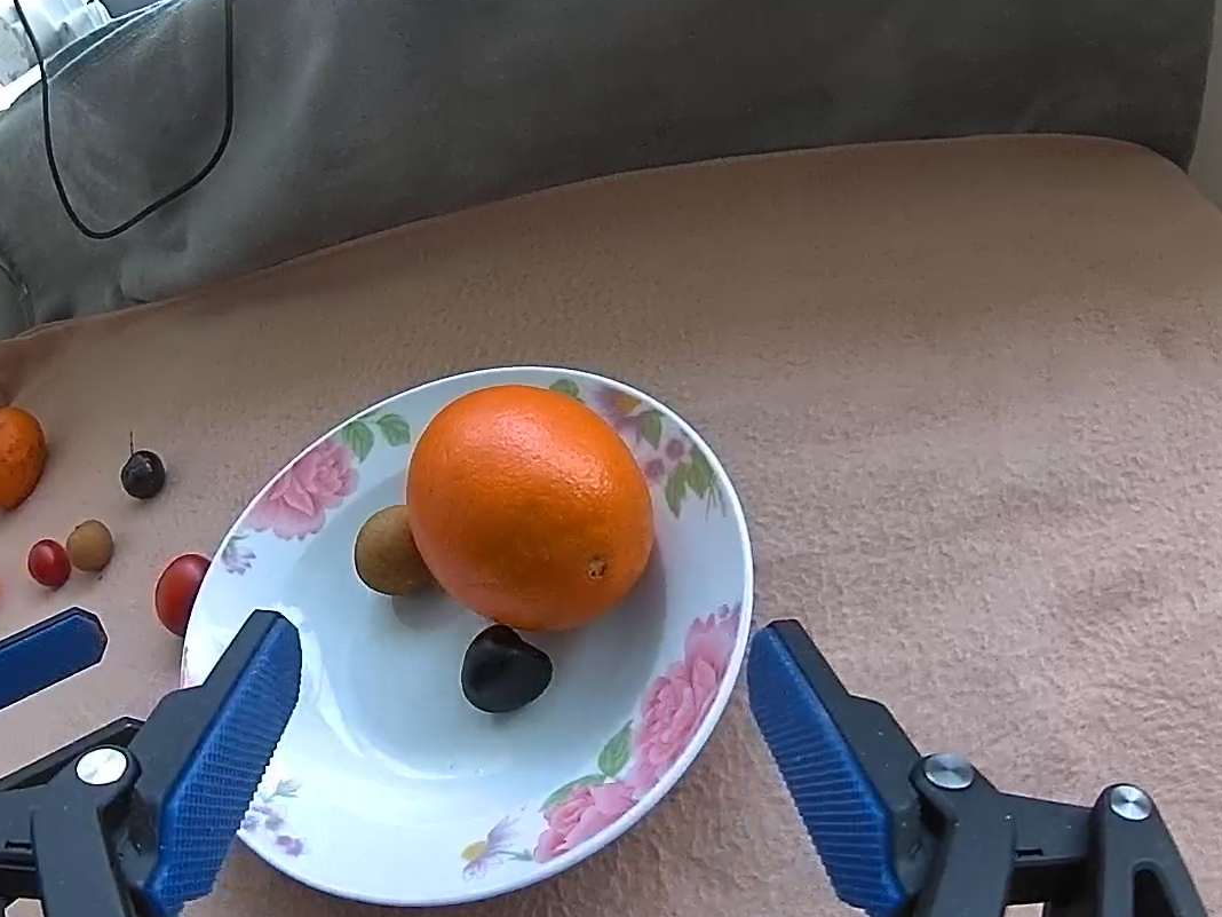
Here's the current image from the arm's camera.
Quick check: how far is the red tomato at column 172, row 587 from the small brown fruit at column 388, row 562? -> About 98 mm.
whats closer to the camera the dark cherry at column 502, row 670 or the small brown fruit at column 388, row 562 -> The dark cherry.
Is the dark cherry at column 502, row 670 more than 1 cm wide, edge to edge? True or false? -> True.
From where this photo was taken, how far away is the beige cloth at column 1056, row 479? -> About 172 mm.
